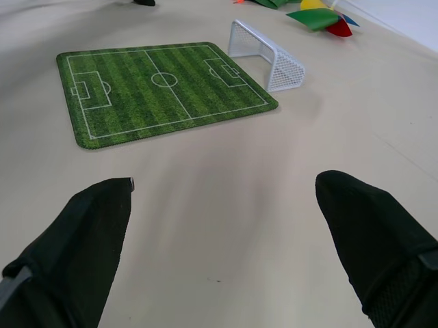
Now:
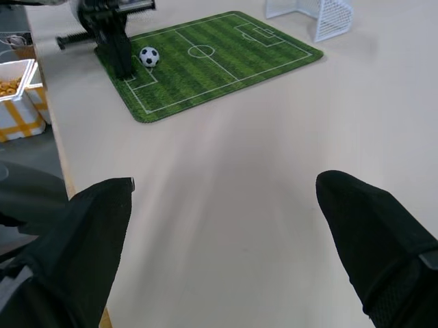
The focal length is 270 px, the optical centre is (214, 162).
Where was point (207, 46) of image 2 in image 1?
[172, 76]
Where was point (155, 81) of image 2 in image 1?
[109, 104]
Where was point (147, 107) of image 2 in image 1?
[92, 132]
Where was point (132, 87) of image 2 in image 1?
[84, 106]
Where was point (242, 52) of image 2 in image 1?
[203, 89]
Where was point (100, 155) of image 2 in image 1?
[29, 177]
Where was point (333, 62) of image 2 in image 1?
[285, 114]
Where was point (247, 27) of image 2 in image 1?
[216, 62]
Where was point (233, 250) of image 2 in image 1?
[135, 302]
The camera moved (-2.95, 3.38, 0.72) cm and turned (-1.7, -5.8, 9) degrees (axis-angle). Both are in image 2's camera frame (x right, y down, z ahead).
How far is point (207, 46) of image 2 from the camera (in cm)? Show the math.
Same point in image 1: (172, 76)
Lens distortion: small
Corrected for the turn = (172, 76) rotated by (1.7, 5.8, -9) degrees = (186, 74)
Disparity in y = 74 − 46 = 28 px
Pixels from centre = 74 − 162 = -88 px
Depth = (focal length × move down − pixels from centre × move ahead) ÷ disparity = (270 × 3.38 − (-88) × 0.72) ÷ 28 = (912.6 − (-63.36)) ÷ 28 = 975.96 ÷ 28 = 34.9 cm
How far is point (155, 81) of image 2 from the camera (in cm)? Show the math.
Same point in image 1: (109, 104)
Lens distortion: small
Corrected for the turn = (109, 104) rotated by (1.7, 5.8, -9) degrees = (131, 112)
Disparity in y = 112 − 81 = 31 px
Pixels from centre = 112 − 162 = -50 px
Depth = (focal length × move down − pixels from centre × move ahead) ÷ disparity = (270 × 3.38 − (-50) × 0.72) ÷ 31 = (912.6 − (-36)) ÷ 31 = 948.6 ÷ 31 = 30.6 cm
